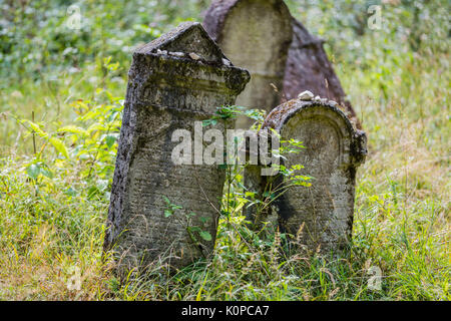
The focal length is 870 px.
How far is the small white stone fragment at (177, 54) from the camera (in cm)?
540.6
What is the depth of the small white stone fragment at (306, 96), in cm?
605.9
